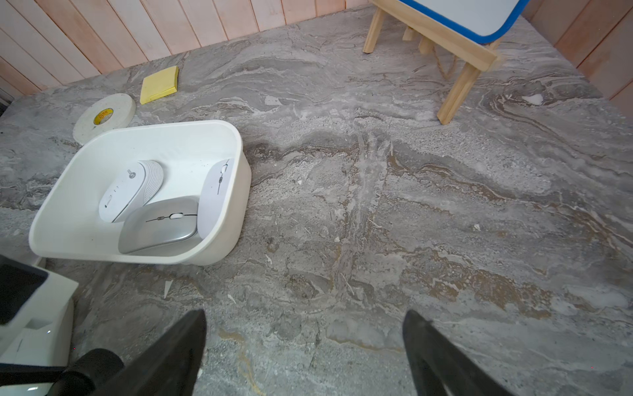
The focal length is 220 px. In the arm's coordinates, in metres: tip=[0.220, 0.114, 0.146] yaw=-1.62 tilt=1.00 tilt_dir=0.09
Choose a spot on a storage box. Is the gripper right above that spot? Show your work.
Storage box: at (232, 233)
Spot straight below the gripper: (335, 327)
Error right in the picture ≈ -0.102 m
Error up in the picture ≈ 0.082 m
Picture right, in the arm's axes = (cos(yaw), sin(yaw)) = (cos(-1.62), sin(-1.62)) = (-0.049, -0.999)
Picture up, in the arm's axes = (-sin(yaw), cos(yaw)) = (0.999, -0.049)
Move = error right × picture right + error up × picture up = -0.102 × (-0.049, -0.999) + 0.082 × (0.999, -0.049) = (0.087, 0.098) m
Target = tip + move = (0.220, 0.114) + (0.087, 0.098) = (0.307, 0.212) m
Distance to move = √(0.087² + 0.098²) = 0.131 m
Lined up (within 0.02 m)? 0.131 ≥ 0.02, so no
